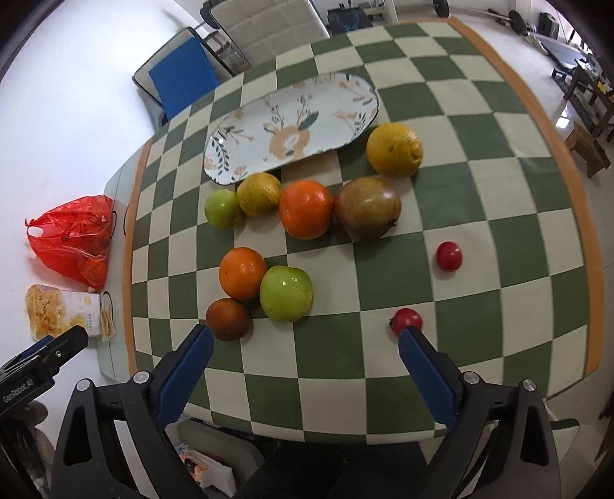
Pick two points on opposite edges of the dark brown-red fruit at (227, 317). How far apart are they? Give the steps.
True size ≈ 5.1 cm
Edges: (216, 300), (241, 338)
Size in the image = √((241 - 216)² + (338 - 300)²) = 45 px
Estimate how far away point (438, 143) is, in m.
0.219
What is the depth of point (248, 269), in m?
0.246
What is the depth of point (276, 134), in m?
0.299
